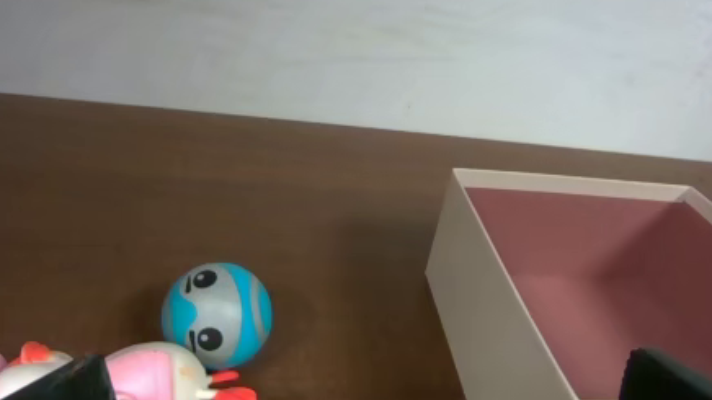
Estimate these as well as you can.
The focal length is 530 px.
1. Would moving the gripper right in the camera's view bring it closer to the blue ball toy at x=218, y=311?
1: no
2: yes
1
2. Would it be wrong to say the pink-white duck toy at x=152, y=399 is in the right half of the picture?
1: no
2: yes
2
